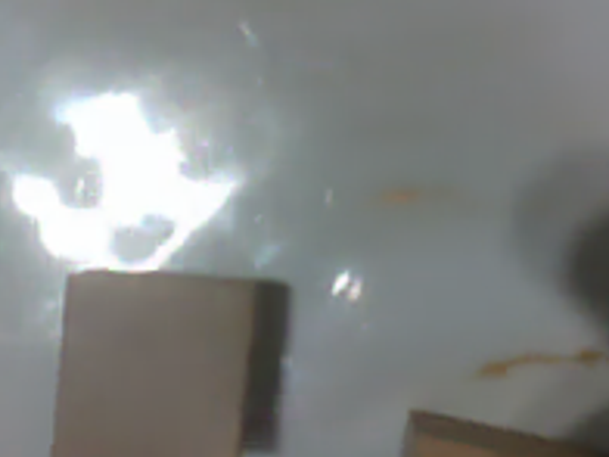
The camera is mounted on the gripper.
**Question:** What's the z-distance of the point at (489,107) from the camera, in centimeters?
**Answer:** Roughly 24.1 centimeters from the viewpoint.

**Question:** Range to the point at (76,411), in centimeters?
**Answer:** It's about 21.4 centimeters away.

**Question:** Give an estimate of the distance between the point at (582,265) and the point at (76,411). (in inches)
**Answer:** They're about 3.5 inches apart.

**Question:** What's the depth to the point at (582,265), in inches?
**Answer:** It's about 9.5 inches away.

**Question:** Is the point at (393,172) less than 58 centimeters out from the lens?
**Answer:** yes

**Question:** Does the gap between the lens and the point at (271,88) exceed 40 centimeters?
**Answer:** no

